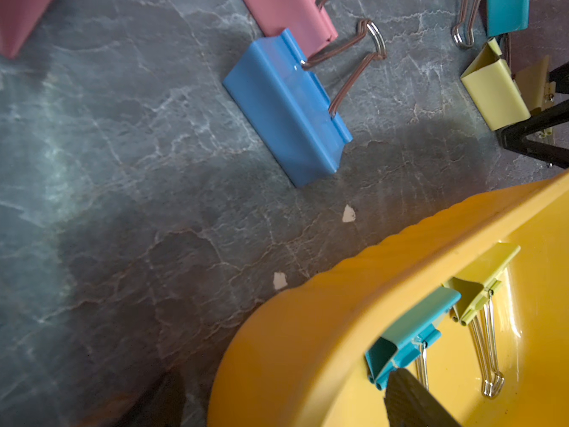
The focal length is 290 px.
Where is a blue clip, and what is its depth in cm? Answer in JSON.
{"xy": [394, 352], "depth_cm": 12.4}
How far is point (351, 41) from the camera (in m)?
0.15
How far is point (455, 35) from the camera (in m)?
0.20
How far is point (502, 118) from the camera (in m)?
0.21
